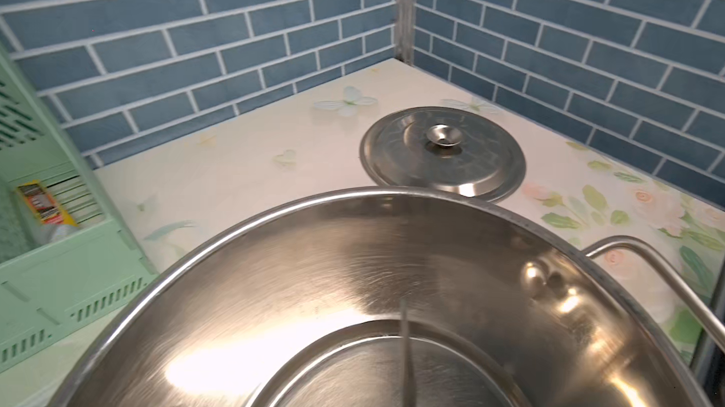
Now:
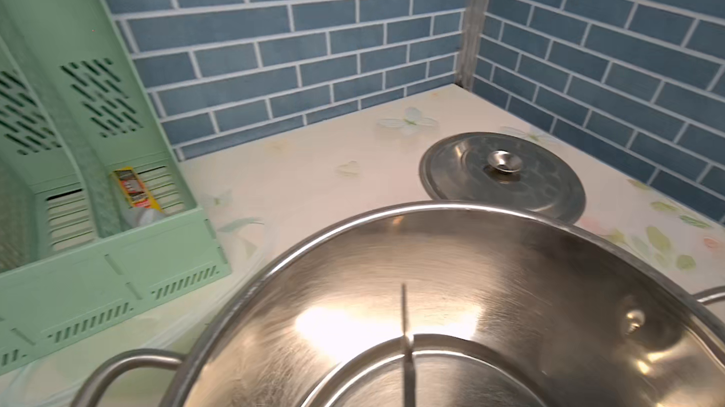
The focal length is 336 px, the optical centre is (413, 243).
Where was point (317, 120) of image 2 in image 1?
[249, 109]
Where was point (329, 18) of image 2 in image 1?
out of view
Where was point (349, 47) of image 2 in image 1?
[273, 27]
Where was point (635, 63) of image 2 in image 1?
[564, 24]
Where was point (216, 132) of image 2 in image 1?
[135, 132]
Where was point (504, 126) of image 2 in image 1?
[445, 98]
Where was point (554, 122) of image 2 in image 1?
[495, 90]
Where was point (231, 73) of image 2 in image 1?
[141, 66]
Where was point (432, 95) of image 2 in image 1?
[372, 72]
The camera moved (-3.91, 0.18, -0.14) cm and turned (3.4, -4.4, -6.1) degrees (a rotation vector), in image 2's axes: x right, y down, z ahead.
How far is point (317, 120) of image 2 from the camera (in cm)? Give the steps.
In image 1: (249, 109)
Lens distortion: small, but non-square pixels can throw off triangulation
Estimated depth ≈ 63.9 cm
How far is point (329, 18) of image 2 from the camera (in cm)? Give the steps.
In image 1: out of view, so can't triangulate
Estimated depth ≈ 55.3 cm
